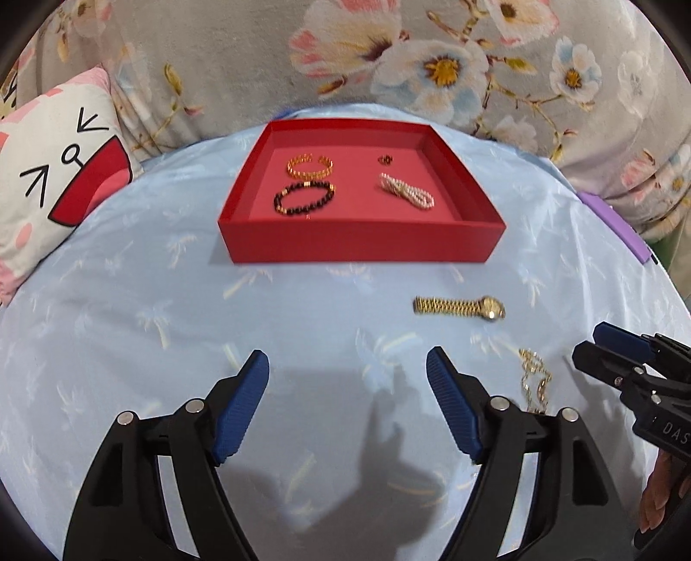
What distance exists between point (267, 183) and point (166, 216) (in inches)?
5.48

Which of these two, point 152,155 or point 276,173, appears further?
point 152,155

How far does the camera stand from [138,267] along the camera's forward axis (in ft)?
0.684

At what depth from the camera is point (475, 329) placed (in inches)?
7.15

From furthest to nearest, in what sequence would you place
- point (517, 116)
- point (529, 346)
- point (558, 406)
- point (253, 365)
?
point (517, 116)
point (529, 346)
point (558, 406)
point (253, 365)

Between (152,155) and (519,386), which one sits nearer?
(519,386)

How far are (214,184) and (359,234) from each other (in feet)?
0.798

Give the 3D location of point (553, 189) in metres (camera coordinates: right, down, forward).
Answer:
(0.402, -0.177, 0.375)

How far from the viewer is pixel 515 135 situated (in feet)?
1.391

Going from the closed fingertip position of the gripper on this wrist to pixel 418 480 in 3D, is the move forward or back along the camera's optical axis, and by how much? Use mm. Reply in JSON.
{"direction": "back", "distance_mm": 22}

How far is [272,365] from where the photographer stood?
155 millimetres

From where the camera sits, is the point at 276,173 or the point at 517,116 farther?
the point at 517,116

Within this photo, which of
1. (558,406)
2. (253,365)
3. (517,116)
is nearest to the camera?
(253,365)

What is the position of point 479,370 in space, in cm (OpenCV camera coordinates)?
(9.1, 6.1, 15.7)

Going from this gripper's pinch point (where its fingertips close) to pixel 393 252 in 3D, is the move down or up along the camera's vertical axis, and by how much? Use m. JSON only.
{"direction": "up", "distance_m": 0.058}

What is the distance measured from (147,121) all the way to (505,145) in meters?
0.738

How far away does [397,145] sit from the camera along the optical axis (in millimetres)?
367

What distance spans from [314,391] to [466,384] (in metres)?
0.092

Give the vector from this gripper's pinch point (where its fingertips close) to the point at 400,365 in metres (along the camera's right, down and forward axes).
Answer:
(0.035, 0.019, 0.030)

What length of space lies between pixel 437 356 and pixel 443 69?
47.1cm

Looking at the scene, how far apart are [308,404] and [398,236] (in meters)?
0.138

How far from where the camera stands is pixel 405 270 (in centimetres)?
22.1

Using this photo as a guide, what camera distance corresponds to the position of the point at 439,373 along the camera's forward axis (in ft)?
0.324

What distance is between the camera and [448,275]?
0.221 metres

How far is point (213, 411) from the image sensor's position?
0.069 metres

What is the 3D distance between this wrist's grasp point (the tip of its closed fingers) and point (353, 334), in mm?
46

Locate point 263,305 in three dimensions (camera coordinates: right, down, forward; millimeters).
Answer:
(-60, 18, 188)
